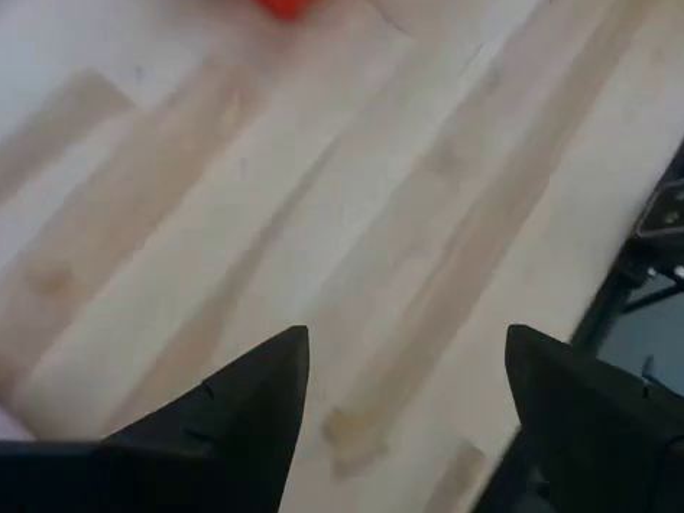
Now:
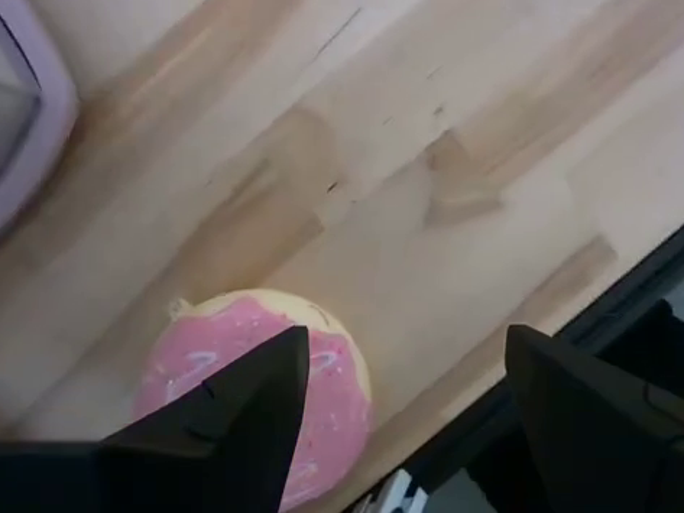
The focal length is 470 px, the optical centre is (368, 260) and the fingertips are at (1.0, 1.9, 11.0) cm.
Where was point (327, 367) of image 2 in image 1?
out of view
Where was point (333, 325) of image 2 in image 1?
out of view
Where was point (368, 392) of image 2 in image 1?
out of view
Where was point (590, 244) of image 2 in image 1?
[462, 451]
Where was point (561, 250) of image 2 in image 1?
[443, 464]
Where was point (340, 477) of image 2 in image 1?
out of view
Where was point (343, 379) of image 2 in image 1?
out of view
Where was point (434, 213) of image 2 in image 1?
[339, 467]
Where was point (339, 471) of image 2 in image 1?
out of view
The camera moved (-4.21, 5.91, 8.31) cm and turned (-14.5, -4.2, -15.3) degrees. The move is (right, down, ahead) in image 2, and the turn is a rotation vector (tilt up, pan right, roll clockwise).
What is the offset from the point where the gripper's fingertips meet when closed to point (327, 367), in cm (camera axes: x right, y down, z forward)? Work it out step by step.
Match in image 1: out of view, so can't triangulate
Depth by eye: about 16.4 cm
Right of the camera = (x - centre x) * depth / focal length = (327 - 368) * 16.4 / 470 = -1.4 cm
Down from the camera = (y - centre y) * depth / focal length = (367 - 260) * 16.4 / 470 = 3.7 cm
From the fingertips = (right, down, depth) - fingertips = (-1.4, 3.7, 16.4) - (1.0, 1.9, 11.0) = (-2.4, 1.8, 5.4) cm
Between the fingers? no
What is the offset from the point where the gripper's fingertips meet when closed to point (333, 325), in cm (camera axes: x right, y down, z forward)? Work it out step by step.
Match in image 1: out of view, so can't triangulate
Depth by eye: about 17.2 cm
Right of the camera = (x - centre x) * depth / focal length = (333 - 368) * 17.2 / 470 = -1.3 cm
Down from the camera = (y - centre y) * depth / focal length = (325 - 260) * 17.2 / 470 = 2.4 cm
From the fingertips = (right, down, depth) - fingertips = (-1.3, 2.4, 17.2) - (1.0, 1.9, 11.0) = (-2.3, 0.5, 6.2) cm
Between the fingers? no
